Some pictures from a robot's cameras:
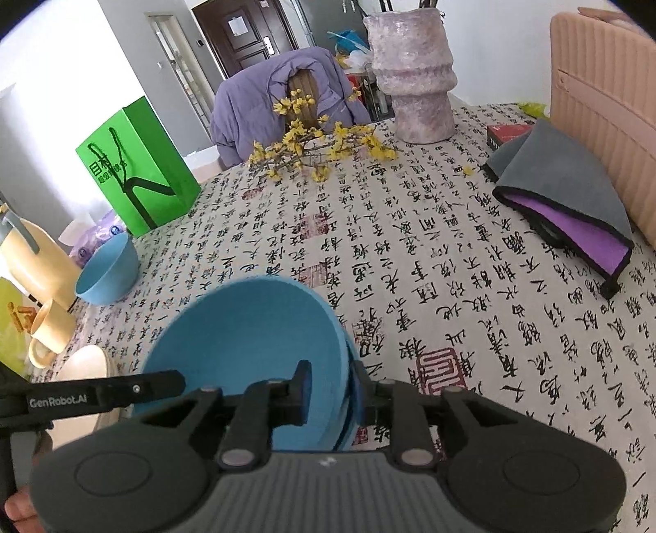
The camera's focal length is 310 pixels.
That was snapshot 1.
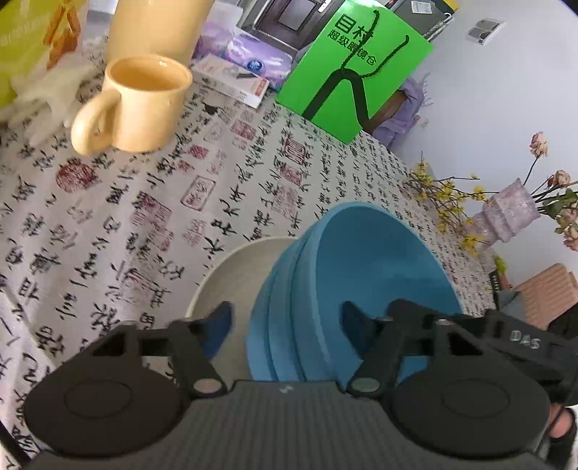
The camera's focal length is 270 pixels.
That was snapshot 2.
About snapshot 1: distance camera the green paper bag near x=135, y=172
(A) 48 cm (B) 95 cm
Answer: A
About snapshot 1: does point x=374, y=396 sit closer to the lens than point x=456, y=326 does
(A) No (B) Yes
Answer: B
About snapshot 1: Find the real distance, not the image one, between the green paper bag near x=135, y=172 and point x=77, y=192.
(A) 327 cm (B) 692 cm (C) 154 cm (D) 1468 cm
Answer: A
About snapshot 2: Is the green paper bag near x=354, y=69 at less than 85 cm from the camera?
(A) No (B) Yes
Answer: B
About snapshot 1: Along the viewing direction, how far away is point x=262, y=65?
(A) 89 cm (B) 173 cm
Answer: A
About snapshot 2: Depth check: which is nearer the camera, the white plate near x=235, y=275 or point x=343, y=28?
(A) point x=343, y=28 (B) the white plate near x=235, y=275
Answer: B
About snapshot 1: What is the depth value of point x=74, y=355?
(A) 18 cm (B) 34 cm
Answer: B
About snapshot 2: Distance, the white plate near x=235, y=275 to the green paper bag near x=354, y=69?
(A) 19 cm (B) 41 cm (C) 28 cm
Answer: B
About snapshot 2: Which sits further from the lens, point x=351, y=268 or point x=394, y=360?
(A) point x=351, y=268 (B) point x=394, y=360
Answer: A
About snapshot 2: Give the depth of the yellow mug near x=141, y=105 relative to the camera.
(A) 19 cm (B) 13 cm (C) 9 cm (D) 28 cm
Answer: A
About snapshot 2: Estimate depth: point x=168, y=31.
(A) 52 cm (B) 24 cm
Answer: B
